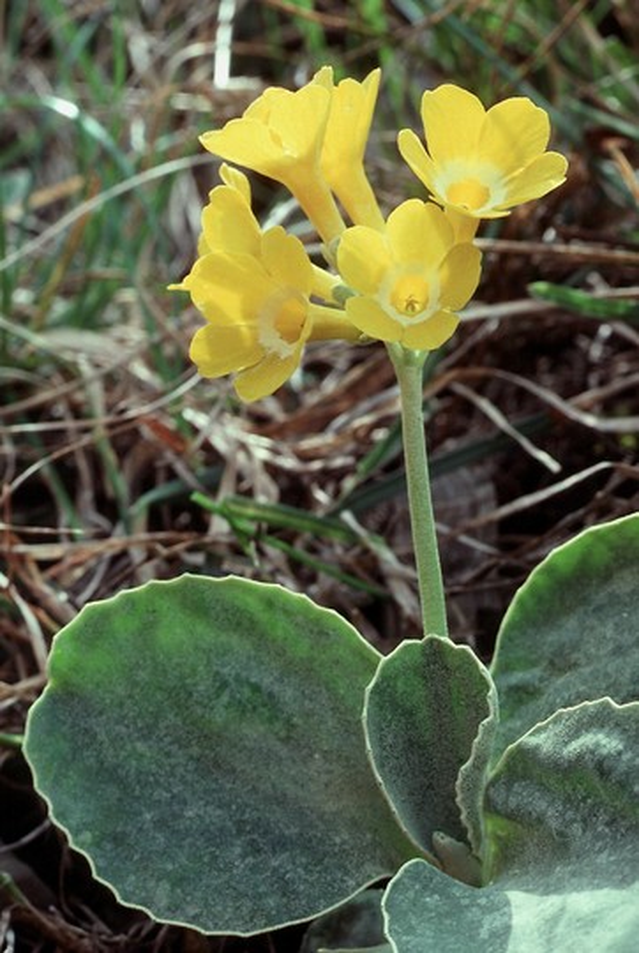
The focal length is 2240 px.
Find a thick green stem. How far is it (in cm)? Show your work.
Position in the image: (420, 489)
Edge pixels: (399, 345), (435, 634)
Apparent size = sqrt((435 - 399)^2 + (634 - 345)^2) = 291 px
Actual size ≈ 3.4 cm
Distance = focal length * actual size / apparent size = 2240 * 3.4 / 291 = 26.2 cm
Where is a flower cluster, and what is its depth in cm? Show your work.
Position in the image: (364, 251)
Edge pixels: (191, 346), (544, 113)
Apparent size = sqrt((544 - 191)^2 + (346 - 113)^2) = 423 px
Actual size ≈ 4.8 cm
Distance = focal length * actual size / apparent size = 2240 * 4.8 / 423 = 25.4 cm
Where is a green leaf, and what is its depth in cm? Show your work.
Position in the image: (216, 752)
Edge pixels: (82, 615), (350, 893)
Apparent size = sqrt((350 - 82)^2 + (893 - 615)^2) = 386 px
Actual size ≈ 4.6 cm
Distance = focal length * actual size / apparent size = 2240 * 4.6 / 386 = 26.7 cm
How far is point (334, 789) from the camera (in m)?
0.27
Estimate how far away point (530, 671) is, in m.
0.27
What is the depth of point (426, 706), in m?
0.26
